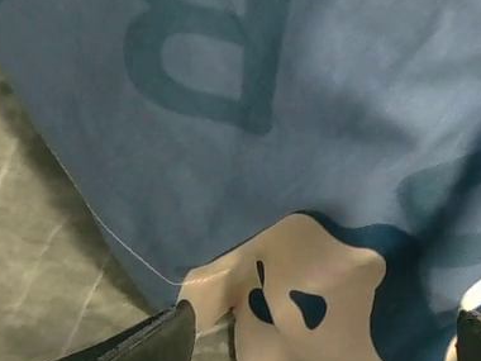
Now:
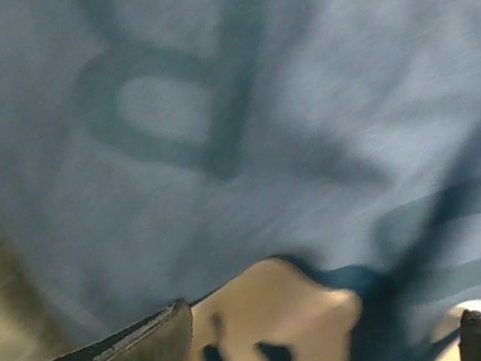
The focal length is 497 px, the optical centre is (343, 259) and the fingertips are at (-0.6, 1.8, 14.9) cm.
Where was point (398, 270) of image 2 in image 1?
[424, 232]
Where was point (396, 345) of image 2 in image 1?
[419, 307]
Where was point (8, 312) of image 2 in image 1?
[80, 245]
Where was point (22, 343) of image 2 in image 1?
[92, 274]
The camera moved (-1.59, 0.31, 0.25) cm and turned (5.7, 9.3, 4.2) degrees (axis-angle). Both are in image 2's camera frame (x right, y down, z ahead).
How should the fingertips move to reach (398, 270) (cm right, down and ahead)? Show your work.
In image 1: (424, 232)
Lens distortion: small
Corrected for the turn = (424, 232) rotated by (-5.7, -9.3, -4.2) degrees = (342, 279)
Parallax in x = 342 − 398 = -56 px
Pixels from centre = 342 − 343 = -1 px
Depth = (focal length × move right − pixels from centre × move ahead) ÷ parallax = (497 × (-1.59) − (-1) × 0.25) ÷ (-56) = (-790.23 − (-0.25)) ÷ (-56) = -789.98 ÷ (-56) = 14.1 cm
Right of the camera = (x − centre x) × depth ÷ focal length = (398 − 343) × 14.1 ÷ 497 = 1.6 cm
Down from the camera = (y − centre y) × depth ÷ focal length = (270 − 259) × 14.1 ÷ 497 = 0.3 cm
Offset = (right, down, depth) − fingertips = (1.6, 0.3, 14.1) − (-0.6, 1.8, 14.9) = (2.2, -1.5, -0.8) cm
If I closed now, would that point be between the fingertips? maybe
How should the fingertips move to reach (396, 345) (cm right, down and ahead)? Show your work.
In image 1: (419, 307)
Lens distortion: small
Corrected for the turn = (419, 307) rotated by (-5.7, -9.3, -4.2) degrees = (343, 354)
Parallax in x = 343 − 396 = -53 px
Pixels from centre = 343 − 343 = 0 px
Depth = (focal length × move right − pixels from centre × move ahead) ÷ parallax = (497 × (-1.59) − 0 × 0.25) ÷ (-53) = (-790.23 − 0) ÷ (-53) = -790.23 ÷ (-53) = 14.9 cm
Right of the camera = (x − centre x) × depth ÷ focal length = (396 − 343) × 14.9 ÷ 497 = 1.6 cm
Down from the camera = (y − centre y) × depth ÷ focal length = (345 − 259) × 14.9 ÷ 497 = 2.6 cm
Offset = (right, down, depth) − fingertips = (1.6, 2.6, 14.9) − (-0.6, 1.8, 14.9) = (2.2, 0.8, 0.0) cm
If I closed now, would that point be between the fingertips? maybe
